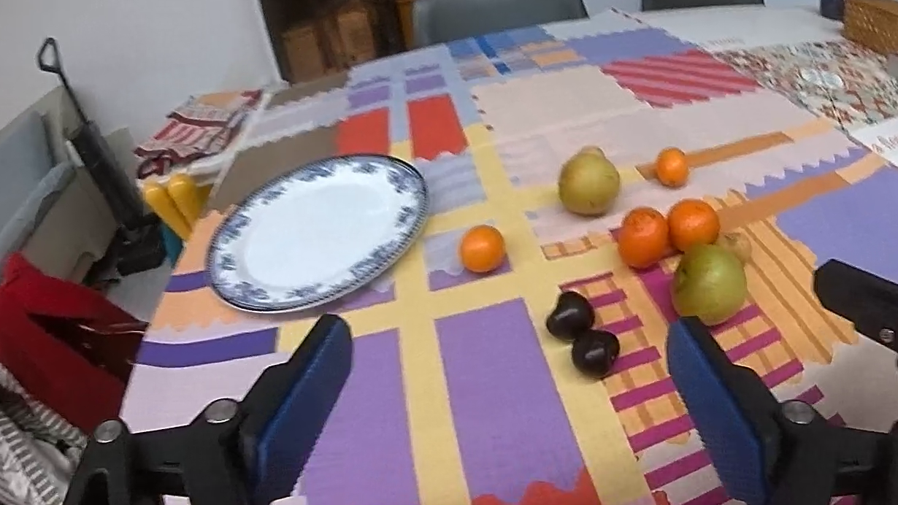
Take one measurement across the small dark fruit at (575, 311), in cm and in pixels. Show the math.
True span ≈ 2.8 cm
Opposite edges: (560, 338), (584, 297)
Apparent span = √((584 − 560)² + (338 − 297)²) = 48 px
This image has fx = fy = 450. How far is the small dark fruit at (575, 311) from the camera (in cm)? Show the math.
Distance = focal length × true span / apparent span = 450 × 2.8 / 48 = 26.2 cm
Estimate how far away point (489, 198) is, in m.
0.395
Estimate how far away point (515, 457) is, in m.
0.206
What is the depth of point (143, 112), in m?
1.444
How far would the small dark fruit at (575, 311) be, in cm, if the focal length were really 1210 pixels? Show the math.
Distance = focal length × true span / apparent span = 1210 × 2.8 / 48 = 70.6 cm
